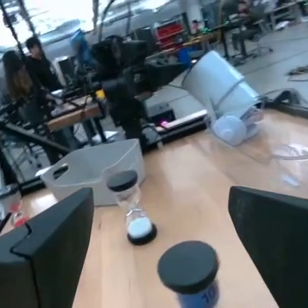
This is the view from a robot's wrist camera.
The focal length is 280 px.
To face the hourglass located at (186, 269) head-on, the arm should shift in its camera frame down.
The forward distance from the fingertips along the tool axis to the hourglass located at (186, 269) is 60 millimetres.
